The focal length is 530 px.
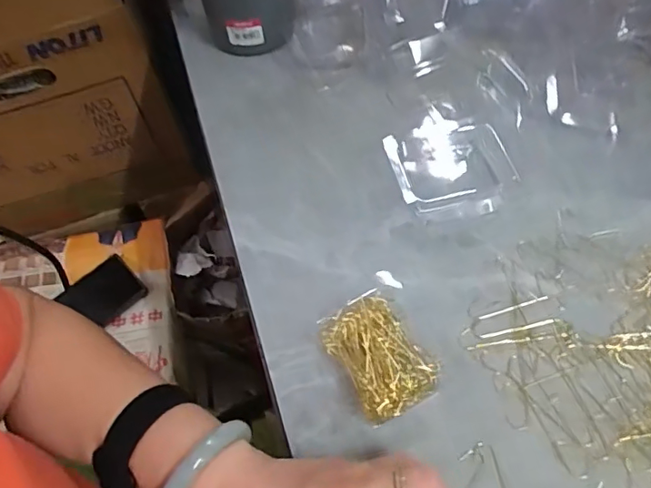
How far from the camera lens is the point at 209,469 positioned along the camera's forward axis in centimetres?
28.0

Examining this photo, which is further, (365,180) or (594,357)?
(365,180)

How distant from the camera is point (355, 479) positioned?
0.875 feet

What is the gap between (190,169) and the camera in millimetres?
801

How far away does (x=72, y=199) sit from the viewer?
0.793m

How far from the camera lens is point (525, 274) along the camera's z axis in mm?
366

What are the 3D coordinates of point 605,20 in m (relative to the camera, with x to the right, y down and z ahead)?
(0.247, -0.197, 0.465)

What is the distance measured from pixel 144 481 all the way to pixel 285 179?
0.762ft

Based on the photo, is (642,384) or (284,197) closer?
(642,384)

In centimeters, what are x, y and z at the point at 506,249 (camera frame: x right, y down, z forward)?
(13.0, 0.4, 37.8)

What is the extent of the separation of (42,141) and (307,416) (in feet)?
1.869

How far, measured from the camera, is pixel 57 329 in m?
0.342

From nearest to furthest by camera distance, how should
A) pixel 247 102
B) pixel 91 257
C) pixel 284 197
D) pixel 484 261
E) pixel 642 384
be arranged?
pixel 642 384, pixel 484 261, pixel 284 197, pixel 247 102, pixel 91 257

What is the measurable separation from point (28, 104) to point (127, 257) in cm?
22.2

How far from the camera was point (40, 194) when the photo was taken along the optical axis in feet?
2.499

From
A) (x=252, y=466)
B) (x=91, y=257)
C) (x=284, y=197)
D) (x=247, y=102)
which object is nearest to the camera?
(x=252, y=466)

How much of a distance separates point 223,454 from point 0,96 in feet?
1.859

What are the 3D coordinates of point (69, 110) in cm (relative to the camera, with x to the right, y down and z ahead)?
(-32.6, -16.9, 67.1)

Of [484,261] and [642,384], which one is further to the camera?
[484,261]

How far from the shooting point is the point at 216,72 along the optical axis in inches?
19.13

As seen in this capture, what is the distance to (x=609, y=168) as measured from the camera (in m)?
0.409

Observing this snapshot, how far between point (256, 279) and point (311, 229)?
57 mm

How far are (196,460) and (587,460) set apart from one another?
0.722 feet
